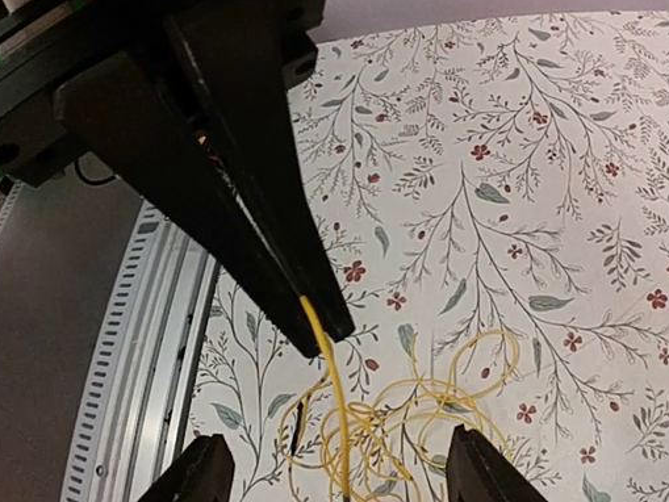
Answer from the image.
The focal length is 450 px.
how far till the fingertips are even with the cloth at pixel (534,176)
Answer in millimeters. I'd say 289 millimeters.
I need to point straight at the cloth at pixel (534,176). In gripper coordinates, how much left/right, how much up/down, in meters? Shift 0.181 meters right and 0.030 meters down.
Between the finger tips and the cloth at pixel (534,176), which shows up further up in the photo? In the photo, the cloth at pixel (534,176) appears further up.
